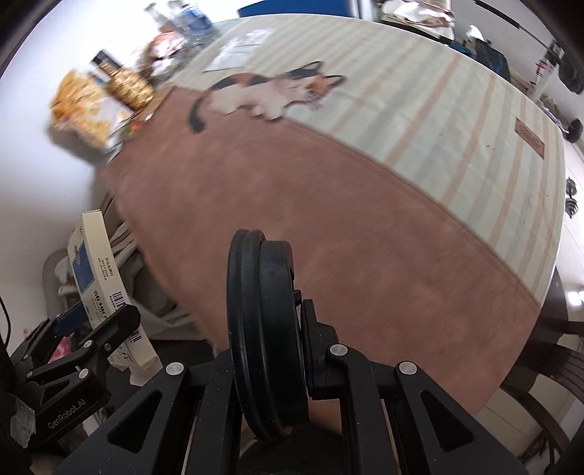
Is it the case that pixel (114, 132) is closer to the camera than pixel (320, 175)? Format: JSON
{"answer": false}

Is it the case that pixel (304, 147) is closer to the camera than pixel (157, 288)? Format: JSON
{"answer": true}

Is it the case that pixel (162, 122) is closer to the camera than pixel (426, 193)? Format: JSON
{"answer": false}

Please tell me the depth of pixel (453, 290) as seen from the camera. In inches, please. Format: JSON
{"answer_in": 7.6}

